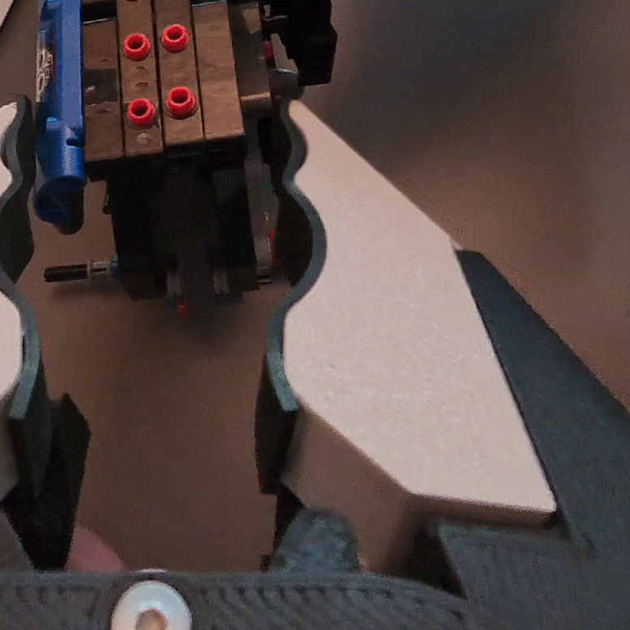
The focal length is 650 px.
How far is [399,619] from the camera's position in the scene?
0.059m

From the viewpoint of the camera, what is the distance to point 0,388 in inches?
2.71

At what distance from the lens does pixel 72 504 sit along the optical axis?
0.187 metres

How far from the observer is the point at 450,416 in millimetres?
78

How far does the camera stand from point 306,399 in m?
0.076

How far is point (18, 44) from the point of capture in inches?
8.58

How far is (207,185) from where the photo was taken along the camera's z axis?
13.7 cm

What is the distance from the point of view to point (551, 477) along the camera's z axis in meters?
0.076

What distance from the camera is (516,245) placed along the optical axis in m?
0.212

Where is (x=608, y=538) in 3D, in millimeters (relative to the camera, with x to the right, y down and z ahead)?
(24, 18, 72)
